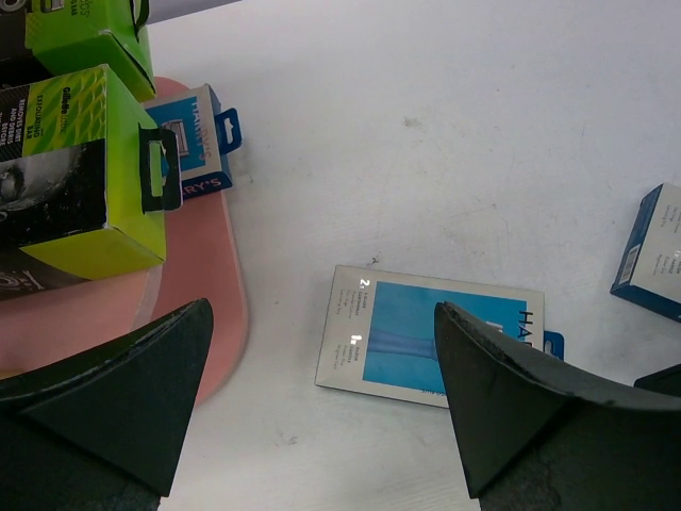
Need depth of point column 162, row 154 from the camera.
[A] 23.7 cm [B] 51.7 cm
[A]
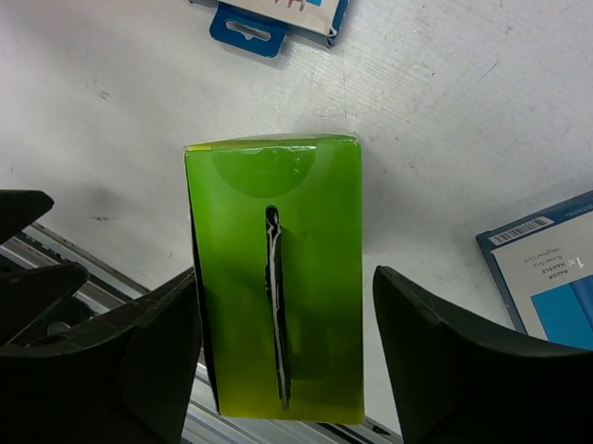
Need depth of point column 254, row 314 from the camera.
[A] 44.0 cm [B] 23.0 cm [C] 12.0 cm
[C]
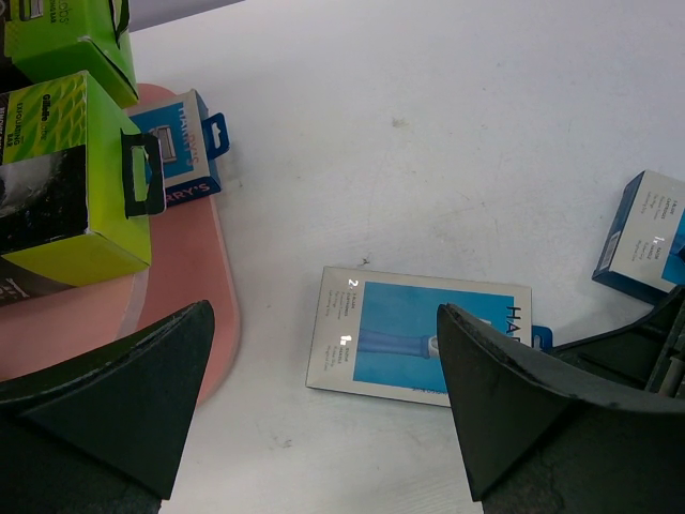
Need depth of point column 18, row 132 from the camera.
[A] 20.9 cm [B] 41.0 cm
[A]
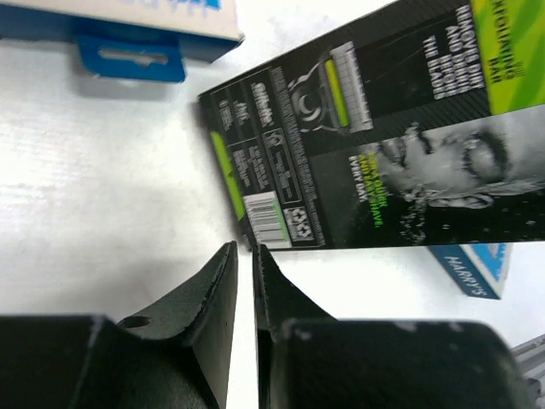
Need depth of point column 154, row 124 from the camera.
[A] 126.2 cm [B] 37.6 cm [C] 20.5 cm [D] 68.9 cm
[C]
